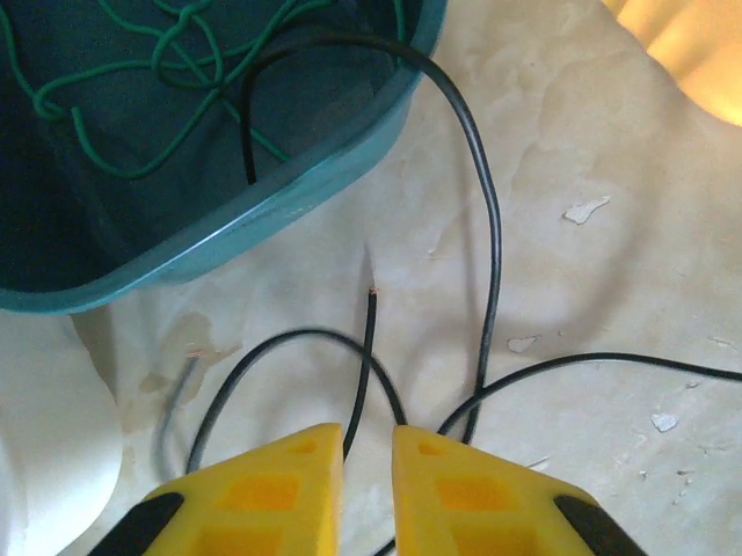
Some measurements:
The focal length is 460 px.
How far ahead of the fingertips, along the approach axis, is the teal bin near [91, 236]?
Approx. 9.6 cm.
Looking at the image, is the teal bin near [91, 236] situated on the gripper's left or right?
Left.
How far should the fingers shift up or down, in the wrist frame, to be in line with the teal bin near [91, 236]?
Up: 1.0 cm.
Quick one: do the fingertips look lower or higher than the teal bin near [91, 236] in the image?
Lower.
